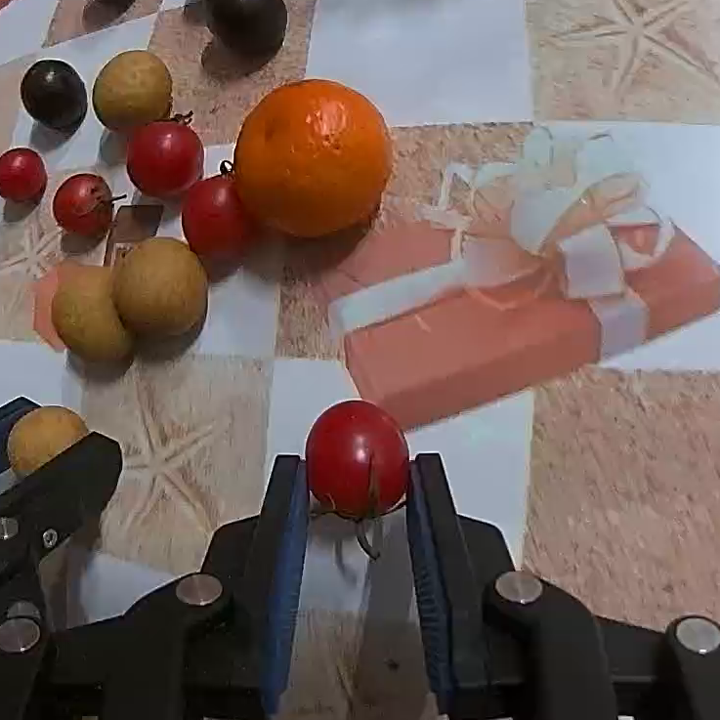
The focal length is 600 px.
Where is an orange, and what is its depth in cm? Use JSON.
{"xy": [311, 157], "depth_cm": 12.9}
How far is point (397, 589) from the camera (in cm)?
13.4
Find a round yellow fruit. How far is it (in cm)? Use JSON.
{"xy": [45, 431], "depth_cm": 14.8}
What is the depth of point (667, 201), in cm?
13.2
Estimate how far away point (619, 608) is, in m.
0.118
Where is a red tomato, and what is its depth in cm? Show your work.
Pixel: (355, 452)
Opposite edges: (357, 401), (357, 519)
Size in pixels = 519 − 401 = 118 px
True size ≈ 2.4 cm
Distance from the camera = focal length × true size / size in pixels = 600 × 2.4 / 118 = 12.2 cm
